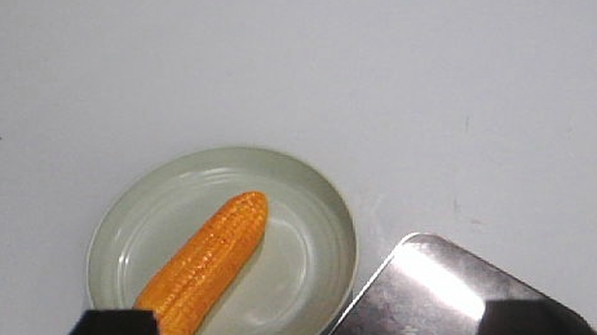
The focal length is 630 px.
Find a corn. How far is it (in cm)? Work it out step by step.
Pixel: (182, 292)
Endpoints: (182, 246), (232, 283)
Apparent size = √((232 − 182)² + (283 − 246)²) = 62 px
True size ≈ 4.4 cm
Depth = focal length × true size / apparent size = 630 × 4.4 / 62 = 44.7 cm
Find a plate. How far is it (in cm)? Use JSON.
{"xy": [288, 295], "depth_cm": 45.8}
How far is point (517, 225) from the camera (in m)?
0.499
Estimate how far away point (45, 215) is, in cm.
52.4
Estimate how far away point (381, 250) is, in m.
0.487
